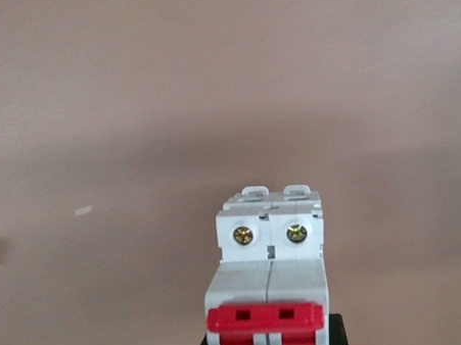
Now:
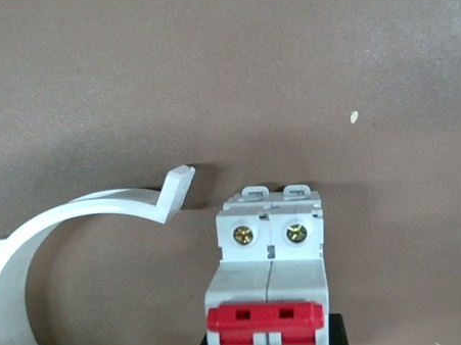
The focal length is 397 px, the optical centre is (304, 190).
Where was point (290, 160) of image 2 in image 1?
[44, 238]
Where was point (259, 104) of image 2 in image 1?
[19, 203]
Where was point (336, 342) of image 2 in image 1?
on the gripper
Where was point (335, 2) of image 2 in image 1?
[57, 142]
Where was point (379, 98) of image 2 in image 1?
[94, 200]
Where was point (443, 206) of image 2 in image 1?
[146, 268]
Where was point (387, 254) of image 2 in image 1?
[116, 297]
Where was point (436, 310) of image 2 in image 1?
[154, 334]
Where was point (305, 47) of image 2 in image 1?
[43, 169]
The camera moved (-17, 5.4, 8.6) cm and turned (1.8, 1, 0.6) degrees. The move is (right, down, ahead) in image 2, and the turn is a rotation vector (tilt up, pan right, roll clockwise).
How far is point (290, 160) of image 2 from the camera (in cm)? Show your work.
In image 1: (44, 238)
Lens distortion: small
Without the rotation = (44, 238) rotated by (-1.8, -1, -0.6) degrees = (33, 254)
Shift in x = 33 - 290 = -257 px
Pixels from centre = 33 - 304 = -271 px
Depth = (focal length · move right - pixels from centre · move ahead) / shift = (397 · (-17) - (-271) · 8.6) / (-257) = (-6749 - (-2330.6)) / (-257) = -4418.4 / (-257) = 17.2 cm
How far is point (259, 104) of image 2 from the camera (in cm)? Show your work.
In image 1: (19, 203)
Lens distortion: small
Without the rotation = (19, 203) rotated by (-1.8, -1, -0.6) degrees = (8, 219)
Shift in x = 8 - 259 = -251 px
Pixels from centre = 8 - 304 = -296 px
Depth = (focal length · move right - pixels from centre · move ahead) / shift = (397 · (-17) - (-296) · 8.6) / (-251) = (-6749 - (-2545.6)) / (-251) = -4203.4 / (-251) = 16.7 cm
